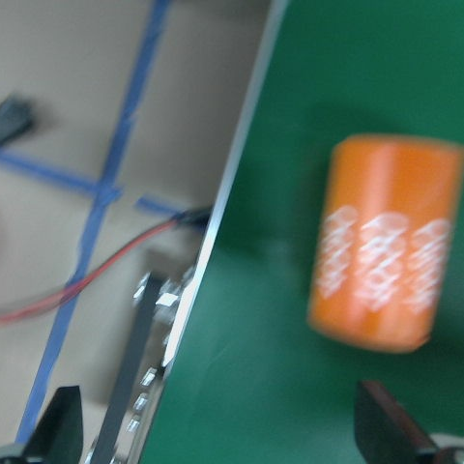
### So is the plain orange cylinder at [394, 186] left of the fingers, or right of them?
right

### how far is the plain orange cylinder in front of gripper along the direction its pointing
(Unit: cm)
3.1

